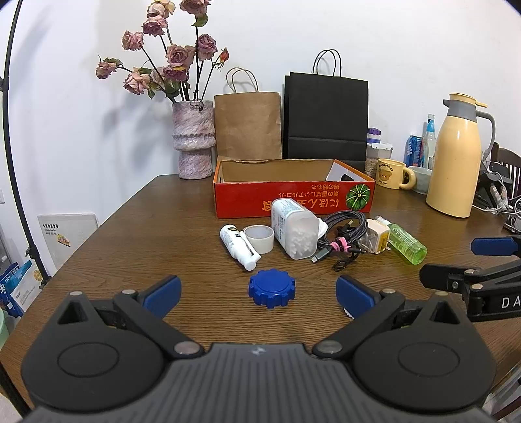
Input: Can you measure the red cardboard box at column 245, row 187 to the blue ridged cap at column 270, row 288?
Output: 22.4 centimeters
Input: How broad is the blue ridged cap at column 270, row 288?
Output: 5.2 centimeters
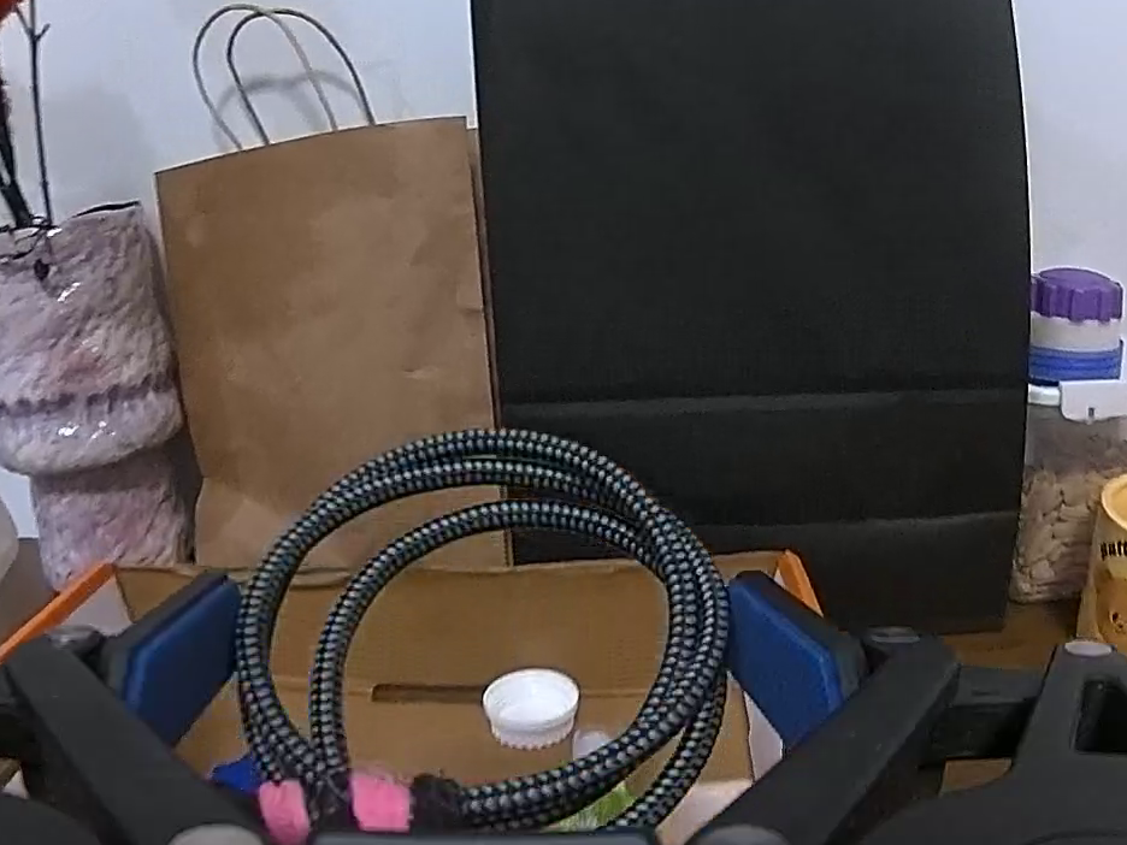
Input: How broad is the white cap at column 531, row 704?
Output: 3.9 centimeters
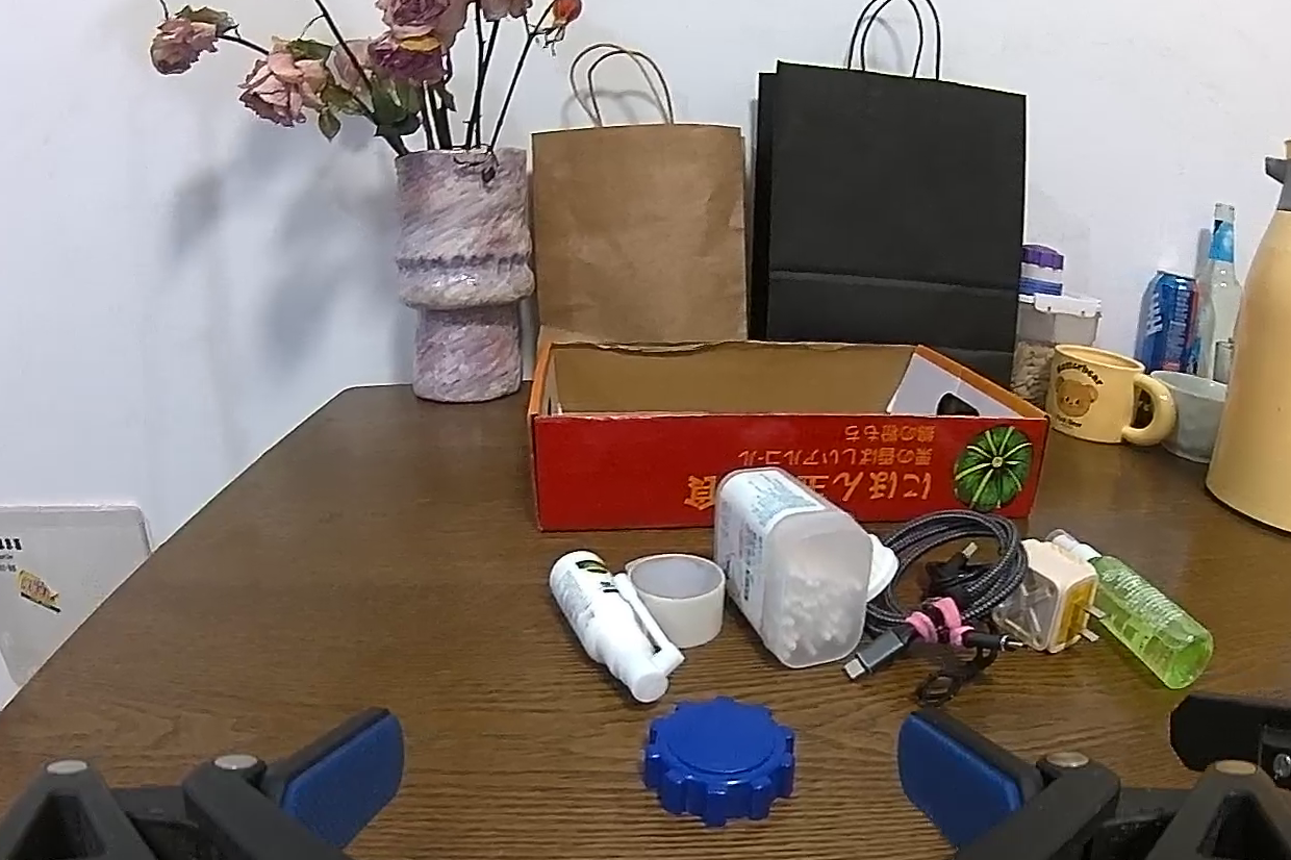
Input: How broad is the blue lid at column 717, row 761?
Output: 5.1 centimeters
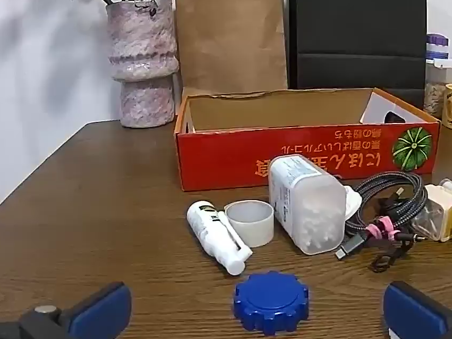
Input: How broad is the small white bottle at column 208, row 224?
Output: 3.0 centimeters
